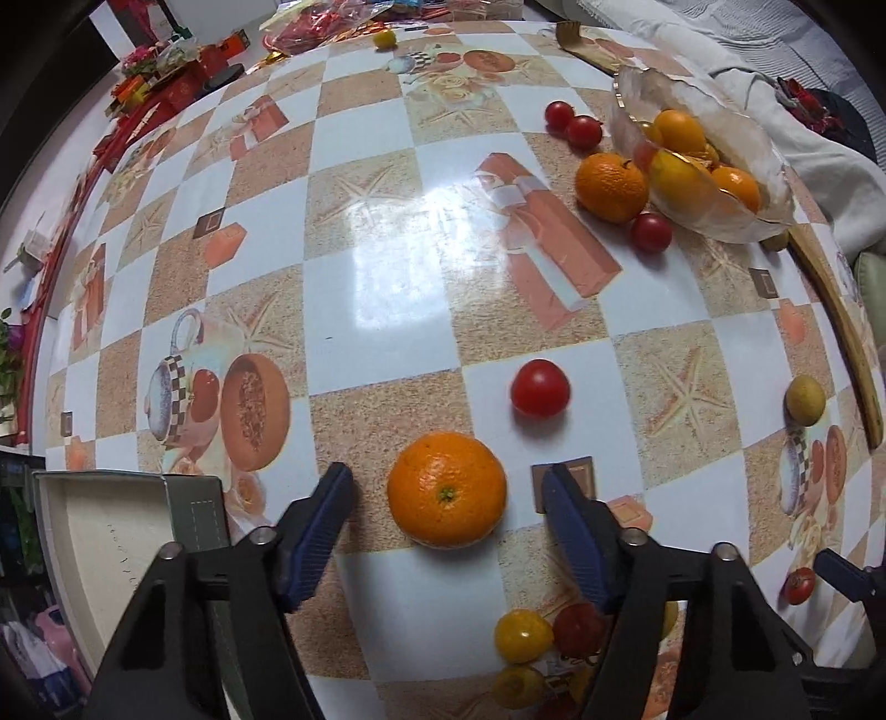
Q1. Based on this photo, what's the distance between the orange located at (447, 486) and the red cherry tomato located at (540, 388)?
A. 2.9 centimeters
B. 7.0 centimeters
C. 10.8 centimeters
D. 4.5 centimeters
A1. D

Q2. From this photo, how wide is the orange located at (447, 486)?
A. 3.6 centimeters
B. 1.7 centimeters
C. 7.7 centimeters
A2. A

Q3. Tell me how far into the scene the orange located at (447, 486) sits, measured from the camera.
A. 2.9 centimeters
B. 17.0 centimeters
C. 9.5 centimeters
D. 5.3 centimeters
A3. C

